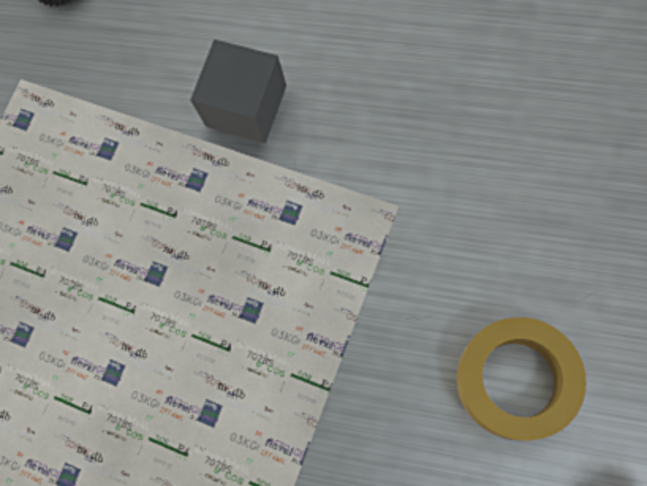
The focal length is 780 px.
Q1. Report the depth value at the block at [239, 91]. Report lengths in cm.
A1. 35.6

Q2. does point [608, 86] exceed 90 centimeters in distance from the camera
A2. no

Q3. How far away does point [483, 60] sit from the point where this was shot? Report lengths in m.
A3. 0.384

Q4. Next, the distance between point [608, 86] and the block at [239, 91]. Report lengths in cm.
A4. 17.4

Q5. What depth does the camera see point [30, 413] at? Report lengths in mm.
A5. 359

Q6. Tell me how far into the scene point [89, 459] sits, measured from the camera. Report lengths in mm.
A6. 352

